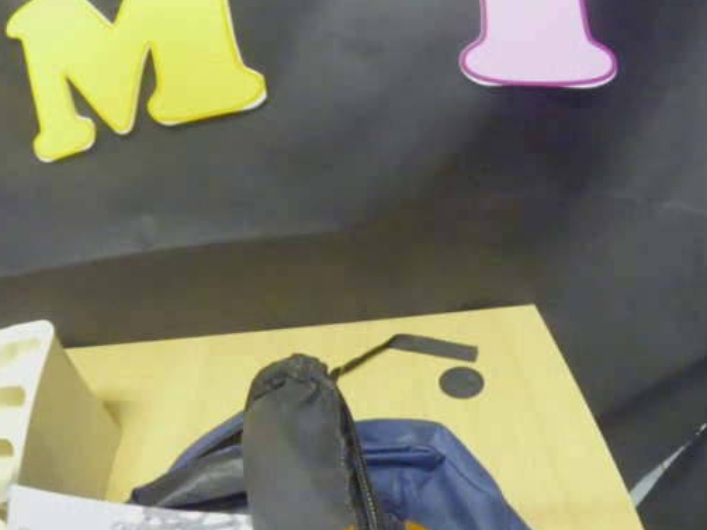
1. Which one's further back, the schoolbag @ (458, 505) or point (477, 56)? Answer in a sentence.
Between the schoolbag @ (458, 505) and point (477, 56), the one lying at greater depth is point (477, 56).
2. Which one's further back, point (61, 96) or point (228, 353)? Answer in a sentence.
Between point (61, 96) and point (228, 353), the one lying at greater depth is point (228, 353).
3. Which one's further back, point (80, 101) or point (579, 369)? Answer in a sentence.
Between point (80, 101) and point (579, 369), the one lying at greater depth is point (579, 369).
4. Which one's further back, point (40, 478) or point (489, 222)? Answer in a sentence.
Between point (40, 478) and point (489, 222), the one lying at greater depth is point (489, 222).
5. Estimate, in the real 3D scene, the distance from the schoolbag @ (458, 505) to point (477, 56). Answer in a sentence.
The Euclidean distance from the schoolbag @ (458, 505) to point (477, 56) measures 51.3 cm.
